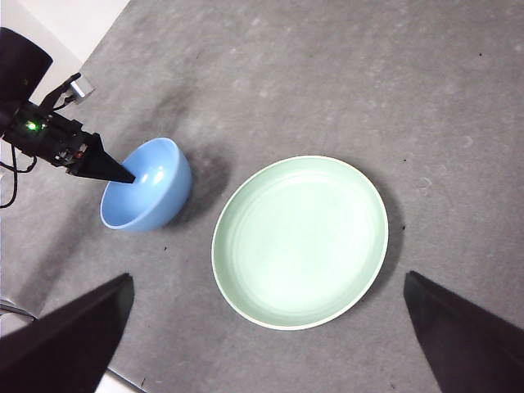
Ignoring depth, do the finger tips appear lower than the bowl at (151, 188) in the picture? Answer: Yes.
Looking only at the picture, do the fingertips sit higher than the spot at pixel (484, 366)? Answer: Yes.
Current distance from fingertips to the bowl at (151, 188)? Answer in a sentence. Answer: From the end effector fingertips to the bowl at (151, 188) it is 43.8 cm.
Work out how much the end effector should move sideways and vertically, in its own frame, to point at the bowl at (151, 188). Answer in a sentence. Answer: The sideways and vertical offset from the gripper's axis to the bowl at (151, 188) is 16.6 cm left and 10.9 cm down.
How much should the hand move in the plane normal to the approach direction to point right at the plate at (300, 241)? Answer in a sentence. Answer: The sideways and vertical offset from the gripper's axis to the plate at (300, 241) is 3.6 cm right and 12.3 cm down.
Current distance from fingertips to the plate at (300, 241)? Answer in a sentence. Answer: From the end effector fingertips to the plate at (300, 241) it is 28.9 cm.
